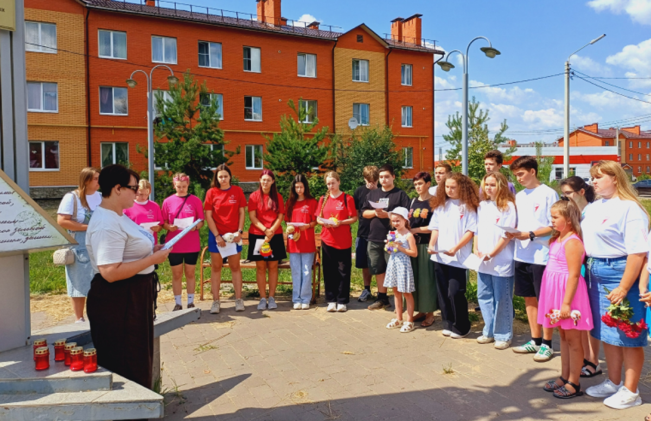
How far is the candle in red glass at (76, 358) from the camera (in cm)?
311.3
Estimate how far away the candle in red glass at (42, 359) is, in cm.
312.9
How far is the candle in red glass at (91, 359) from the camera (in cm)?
307.8
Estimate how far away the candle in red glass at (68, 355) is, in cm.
325.8
